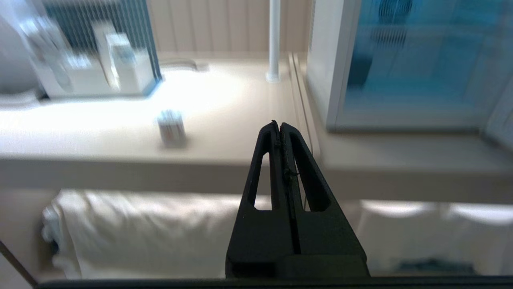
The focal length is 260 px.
Is the cup small enough across to fit a 3 centimetres opening? No.
From the camera's point of view, is the mini fridge or the cup farther away? mini fridge
how long is the cup actually, not in the image
In centimetres, please. Number only. 8.0
How much distance lies between the mini fridge and the cup, point to point? In centimetres, please. Number only. 37.6
